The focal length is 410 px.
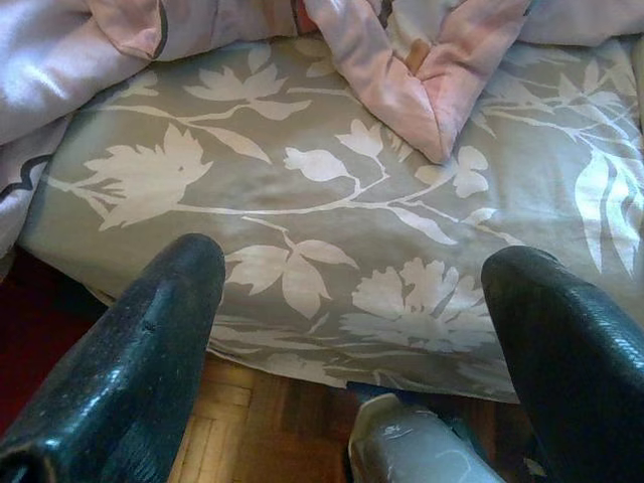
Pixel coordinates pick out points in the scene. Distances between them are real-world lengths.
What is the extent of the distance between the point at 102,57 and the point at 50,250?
0.430ft

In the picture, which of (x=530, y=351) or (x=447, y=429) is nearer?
(x=530, y=351)

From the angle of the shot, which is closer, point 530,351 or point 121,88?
point 530,351

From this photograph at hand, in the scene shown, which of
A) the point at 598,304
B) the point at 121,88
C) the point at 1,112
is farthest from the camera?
the point at 121,88

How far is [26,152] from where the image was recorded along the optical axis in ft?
0.808

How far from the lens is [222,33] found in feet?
0.900

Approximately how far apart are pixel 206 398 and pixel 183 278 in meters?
0.596

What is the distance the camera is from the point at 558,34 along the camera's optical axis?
30.4 cm

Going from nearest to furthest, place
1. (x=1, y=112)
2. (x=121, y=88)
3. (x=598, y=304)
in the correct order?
(x=598, y=304), (x=1, y=112), (x=121, y=88)

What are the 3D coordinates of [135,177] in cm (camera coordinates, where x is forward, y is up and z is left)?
(26.1, 4.0, 12.1)

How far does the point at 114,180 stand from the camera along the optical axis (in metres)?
0.260

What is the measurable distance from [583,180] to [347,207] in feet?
0.531

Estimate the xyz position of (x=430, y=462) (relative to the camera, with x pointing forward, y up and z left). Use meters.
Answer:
(0.240, -0.132, -0.063)

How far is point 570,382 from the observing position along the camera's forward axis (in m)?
0.069

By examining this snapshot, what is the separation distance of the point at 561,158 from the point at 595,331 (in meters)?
0.258

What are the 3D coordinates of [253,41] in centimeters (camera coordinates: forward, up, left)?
(30.0, 14.7, 5.3)

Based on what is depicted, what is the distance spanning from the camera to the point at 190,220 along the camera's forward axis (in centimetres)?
26.2

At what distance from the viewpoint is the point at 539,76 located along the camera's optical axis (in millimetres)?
305

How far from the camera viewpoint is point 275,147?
0.893 ft

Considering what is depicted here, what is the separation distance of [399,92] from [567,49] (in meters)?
0.154

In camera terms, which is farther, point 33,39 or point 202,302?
point 33,39

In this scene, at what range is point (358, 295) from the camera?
10.76 inches

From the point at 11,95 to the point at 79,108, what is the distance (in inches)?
1.65
